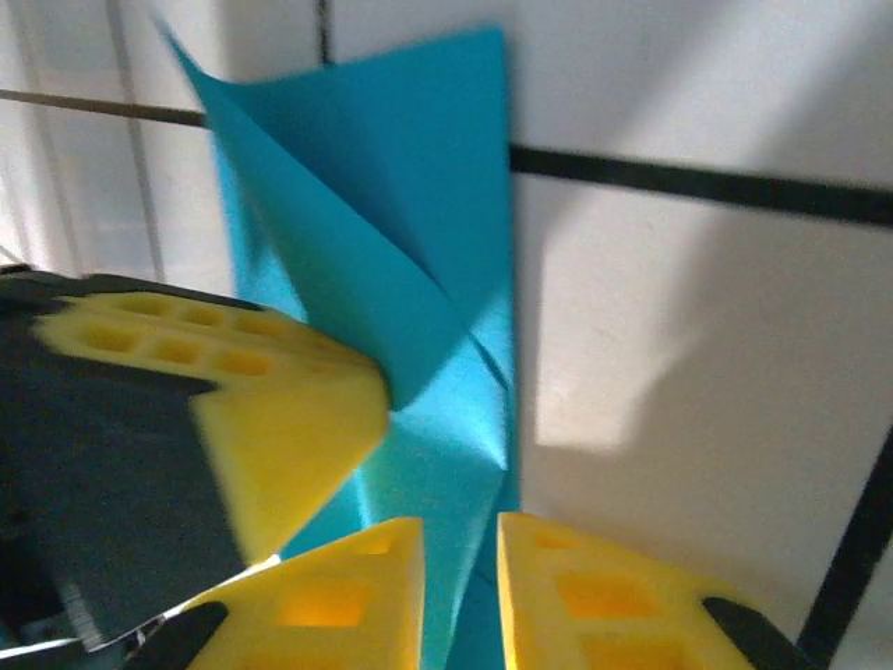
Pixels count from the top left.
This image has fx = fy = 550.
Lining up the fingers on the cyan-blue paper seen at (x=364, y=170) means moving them 0.02 m left and 0.05 m up.
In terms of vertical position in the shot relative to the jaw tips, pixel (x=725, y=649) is further down.
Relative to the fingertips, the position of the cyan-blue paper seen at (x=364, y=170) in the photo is higher.
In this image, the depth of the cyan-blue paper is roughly 0.10 m.
